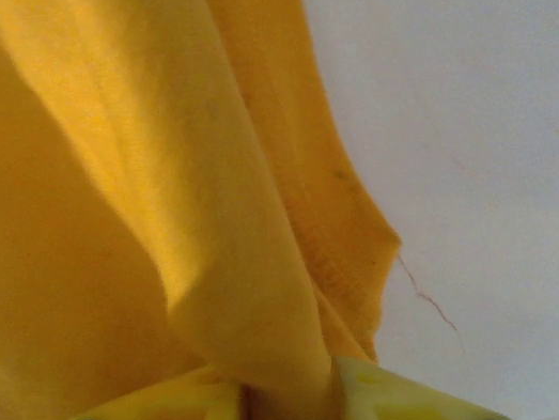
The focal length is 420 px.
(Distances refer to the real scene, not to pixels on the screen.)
1. What's the as-the-crow-flies distance from the spot at pixel (224, 190) to the spot at pixel (499, 108)?
Roughly 12.1cm.
2. What's the as-the-crow-flies distance from the spot at pixel (103, 388) to the spot at pixel (416, 19)?
Roughly 14.2cm.
3. What's the as-the-crow-flies distance from the spot at pixel (289, 409) to the spot at pixel (294, 108)?
Roughly 8.0cm.
4. Please report the distance between the lens and the spot at pixel (362, 91).
Roughly 13.2cm.
5. What's the depth of the spot at pixel (289, 409) in this frame?
Roughly 7.7cm.
